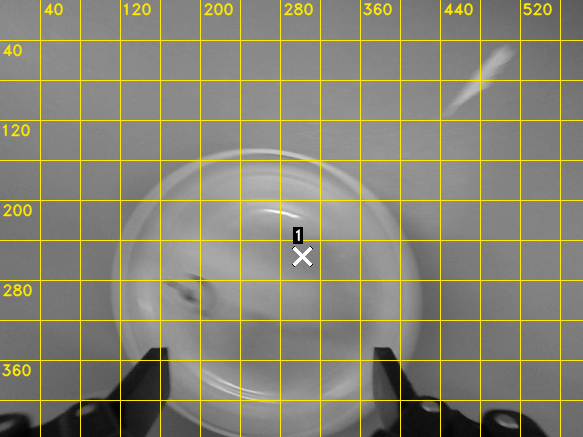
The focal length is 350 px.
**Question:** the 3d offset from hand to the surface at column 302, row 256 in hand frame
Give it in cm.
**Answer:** right 1.5cm, then up 3.2cm, then forward 8.4cm

